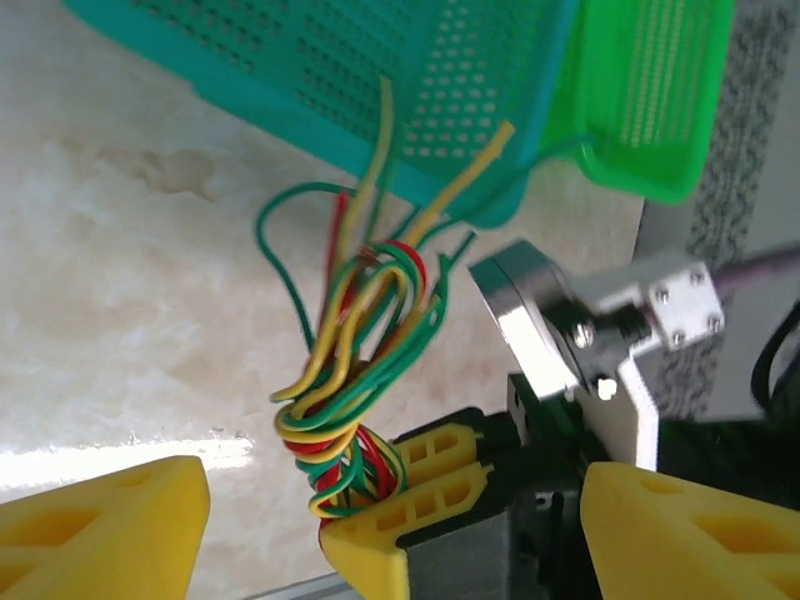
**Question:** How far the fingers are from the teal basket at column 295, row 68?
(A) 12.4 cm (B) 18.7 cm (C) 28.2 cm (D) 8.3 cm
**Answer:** (C) 28.2 cm

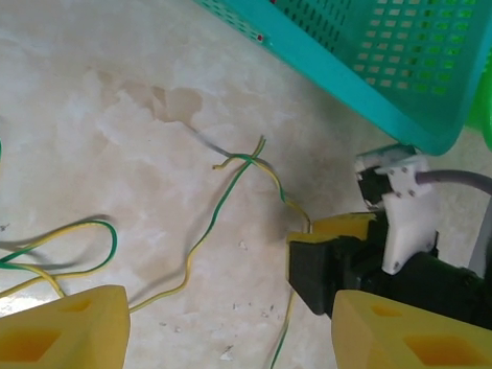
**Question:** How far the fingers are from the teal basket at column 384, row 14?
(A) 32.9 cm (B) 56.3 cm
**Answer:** (A) 32.9 cm

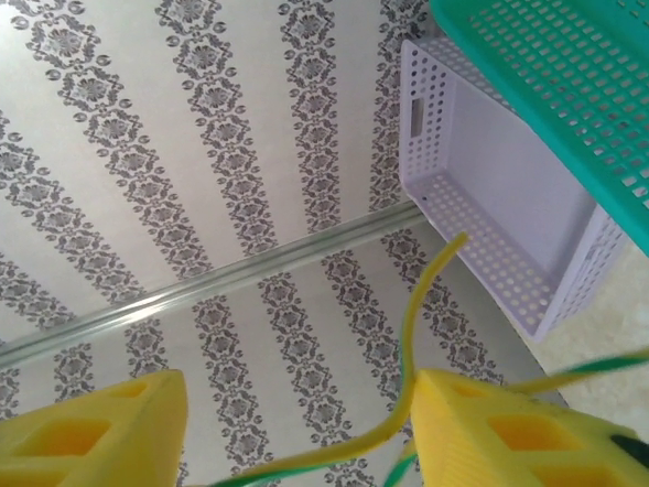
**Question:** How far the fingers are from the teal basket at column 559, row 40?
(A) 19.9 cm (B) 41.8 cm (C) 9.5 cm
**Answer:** (B) 41.8 cm

